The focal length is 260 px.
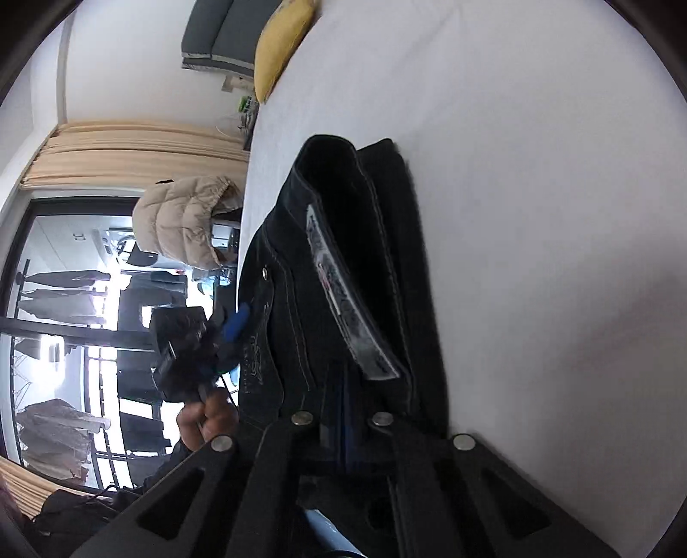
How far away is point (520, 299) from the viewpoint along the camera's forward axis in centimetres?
7.7

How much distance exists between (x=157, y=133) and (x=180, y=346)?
7.928ft

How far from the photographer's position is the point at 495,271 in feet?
0.284

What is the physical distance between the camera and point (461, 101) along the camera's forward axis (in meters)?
0.096

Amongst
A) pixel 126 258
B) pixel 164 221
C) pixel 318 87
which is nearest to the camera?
pixel 318 87

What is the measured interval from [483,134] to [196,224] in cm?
151.9

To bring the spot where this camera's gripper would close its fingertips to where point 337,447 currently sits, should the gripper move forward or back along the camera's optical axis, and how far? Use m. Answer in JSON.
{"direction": "back", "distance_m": 0.054}

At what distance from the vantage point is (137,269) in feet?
7.593

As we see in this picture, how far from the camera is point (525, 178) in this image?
0.074m

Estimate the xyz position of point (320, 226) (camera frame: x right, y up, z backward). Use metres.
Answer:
(-0.012, 0.032, -0.115)

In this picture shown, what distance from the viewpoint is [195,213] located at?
125.4 cm

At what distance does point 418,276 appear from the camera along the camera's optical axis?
116mm

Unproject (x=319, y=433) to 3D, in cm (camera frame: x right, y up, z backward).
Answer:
(-0.9, -4.8, -8.3)

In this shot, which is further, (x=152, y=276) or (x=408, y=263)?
(x=152, y=276)

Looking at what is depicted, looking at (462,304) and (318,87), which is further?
(318,87)

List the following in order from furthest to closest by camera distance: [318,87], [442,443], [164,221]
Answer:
[164,221] > [318,87] > [442,443]

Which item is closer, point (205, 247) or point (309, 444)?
point (309, 444)

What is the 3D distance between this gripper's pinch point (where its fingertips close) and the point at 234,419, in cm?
17.6

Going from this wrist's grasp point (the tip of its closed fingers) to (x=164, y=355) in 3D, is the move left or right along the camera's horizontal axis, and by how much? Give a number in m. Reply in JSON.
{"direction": "left", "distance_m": 0.185}

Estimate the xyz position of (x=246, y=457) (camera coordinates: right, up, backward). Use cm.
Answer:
(-3.2, -5.1, -6.8)

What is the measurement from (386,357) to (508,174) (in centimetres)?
9.1

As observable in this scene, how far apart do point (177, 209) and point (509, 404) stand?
5.382 ft

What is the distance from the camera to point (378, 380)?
0.115m

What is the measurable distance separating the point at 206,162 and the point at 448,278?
214.4 centimetres

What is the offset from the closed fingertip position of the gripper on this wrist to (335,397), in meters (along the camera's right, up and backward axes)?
(-0.005, -0.003, 0.030)

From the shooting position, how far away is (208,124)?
6.181 feet

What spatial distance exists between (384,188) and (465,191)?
0.150ft
